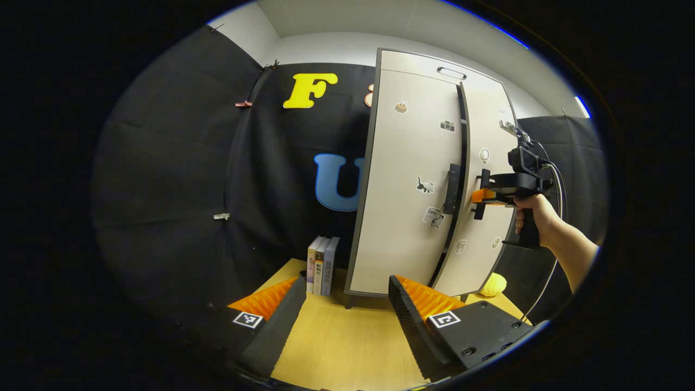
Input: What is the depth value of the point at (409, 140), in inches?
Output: The point at (409, 140) sits about 16.4 in away.
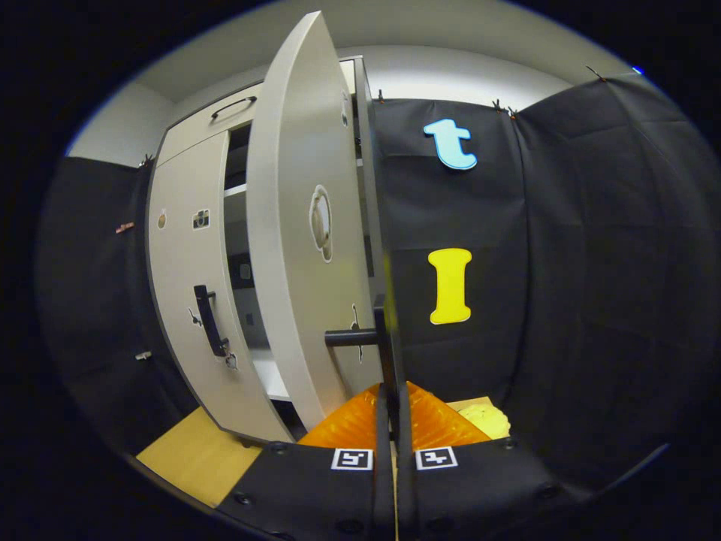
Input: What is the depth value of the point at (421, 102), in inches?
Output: The point at (421, 102) sits about 26.6 in away.
